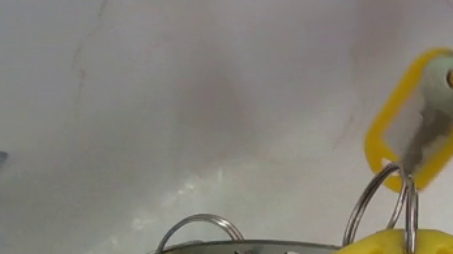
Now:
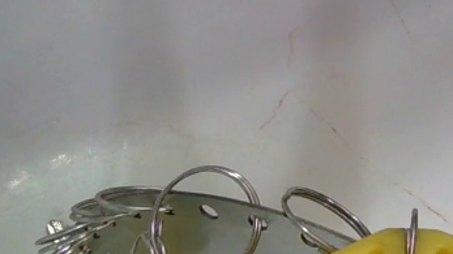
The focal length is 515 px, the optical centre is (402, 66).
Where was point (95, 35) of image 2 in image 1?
[181, 83]
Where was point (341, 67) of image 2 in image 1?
[404, 74]
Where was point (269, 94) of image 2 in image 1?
[339, 111]
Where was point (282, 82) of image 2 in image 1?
[350, 98]
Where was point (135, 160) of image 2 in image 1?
[228, 190]
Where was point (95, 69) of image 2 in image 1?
[185, 114]
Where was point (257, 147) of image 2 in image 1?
[334, 163]
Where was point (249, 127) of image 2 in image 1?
[324, 145]
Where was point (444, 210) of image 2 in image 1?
out of view
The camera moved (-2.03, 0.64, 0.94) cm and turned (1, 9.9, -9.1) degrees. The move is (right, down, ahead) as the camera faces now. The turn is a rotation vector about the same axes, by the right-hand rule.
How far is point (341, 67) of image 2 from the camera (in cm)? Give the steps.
Match in image 1: (404, 74)
Lens distortion: small
With the camera's turn undone = (404, 74) rotated by (-1, -9.9, 9.1) degrees = (312, 76)
Parallax in x = 312 - 341 = -29 px
Pixels from centre = 312 - 402 = -90 px
Depth = (focal length * move right - pixels from centre * move ahead) / parallax = (515 * (-2.03) - (-90) * 0.94) / (-29) = (-1045.45 - (-84.6)) / (-29) = -960.85 / (-29) = 33.1 cm
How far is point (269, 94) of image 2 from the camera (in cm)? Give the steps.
Match in image 1: (339, 111)
Lens distortion: small
With the camera's turn undone = (339, 111) rotated by (-1, -9.9, 9.1) degrees = (239, 104)
Parallax in x = 239 - 269 = -30 px
Pixels from centre = 239 - 402 = -163 px
Depth = (focal length * move right - pixels from centre * move ahead) / parallax = (515 * (-2.03) - (-163) * 0.94) / (-30) = (-1045.45 - (-153.22)) / (-30) = -892.23 / (-30) = 29.7 cm
